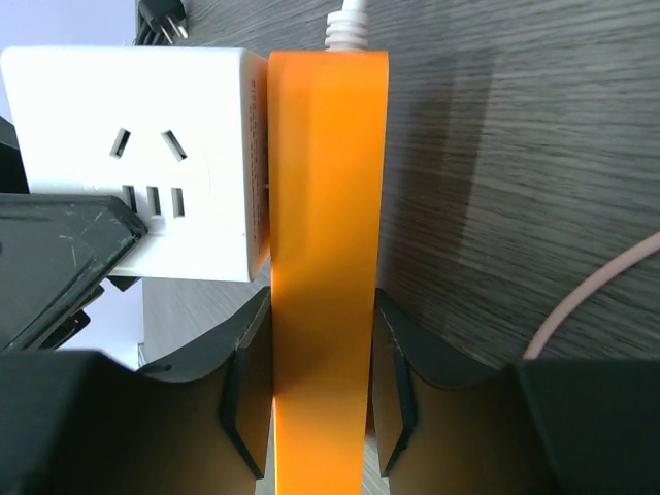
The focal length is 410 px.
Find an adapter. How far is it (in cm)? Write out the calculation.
Location: (157, 128)
Opposite edges: (24, 163), (266, 163)
Apparent size = 266 - 24 = 242 px
Real size ~ 6.1 cm
Depth = focal length * real size / apparent size = 410 * 6.1 / 242 = 10.3 cm
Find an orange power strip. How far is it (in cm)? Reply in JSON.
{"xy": [326, 95], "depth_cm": 10.2}
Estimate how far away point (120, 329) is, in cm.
76.9
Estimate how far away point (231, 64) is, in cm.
9.2
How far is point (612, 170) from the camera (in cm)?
9.3
